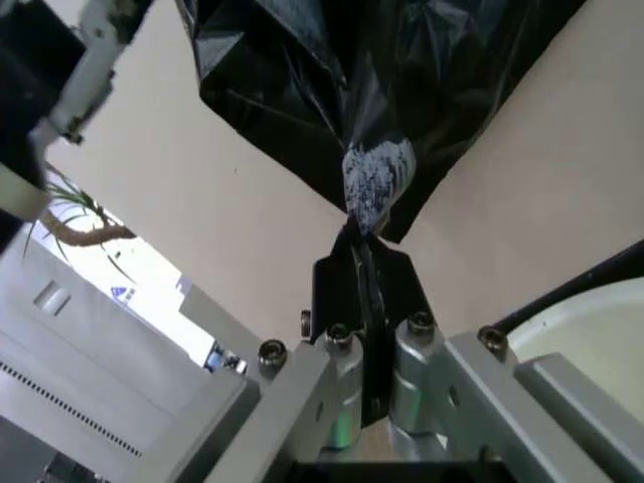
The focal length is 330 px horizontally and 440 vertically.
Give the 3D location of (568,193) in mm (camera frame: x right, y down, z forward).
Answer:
(299, -45, 393)

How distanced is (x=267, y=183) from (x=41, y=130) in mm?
381

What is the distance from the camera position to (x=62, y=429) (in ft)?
3.478

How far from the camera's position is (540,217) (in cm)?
41.9

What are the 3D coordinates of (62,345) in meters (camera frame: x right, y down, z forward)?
(-0.837, 0.249, 1.059)

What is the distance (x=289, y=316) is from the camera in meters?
0.675

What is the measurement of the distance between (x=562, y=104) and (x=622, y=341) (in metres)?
0.234

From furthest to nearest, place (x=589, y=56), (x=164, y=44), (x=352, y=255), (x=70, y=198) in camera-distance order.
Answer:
1. (x=70, y=198)
2. (x=164, y=44)
3. (x=589, y=56)
4. (x=352, y=255)

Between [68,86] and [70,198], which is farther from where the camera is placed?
[70,198]

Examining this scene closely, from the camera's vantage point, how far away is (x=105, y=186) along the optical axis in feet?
2.040

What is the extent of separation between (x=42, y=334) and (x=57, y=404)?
17.5cm

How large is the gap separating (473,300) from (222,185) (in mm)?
428

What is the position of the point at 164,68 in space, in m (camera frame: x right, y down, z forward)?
(-0.221, -0.187, 0.464)

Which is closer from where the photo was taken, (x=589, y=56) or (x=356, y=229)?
(x=356, y=229)

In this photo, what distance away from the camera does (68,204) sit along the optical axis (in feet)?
3.604

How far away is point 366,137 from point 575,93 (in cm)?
33.8

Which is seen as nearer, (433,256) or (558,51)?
(558,51)

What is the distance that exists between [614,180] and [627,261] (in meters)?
0.095

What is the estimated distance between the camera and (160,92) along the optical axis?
0.486 metres

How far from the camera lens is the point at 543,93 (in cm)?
35.0

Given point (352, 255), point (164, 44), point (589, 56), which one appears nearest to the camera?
point (352, 255)

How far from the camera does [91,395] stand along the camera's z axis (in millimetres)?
1062

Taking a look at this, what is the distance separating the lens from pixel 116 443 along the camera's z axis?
105.6 centimetres
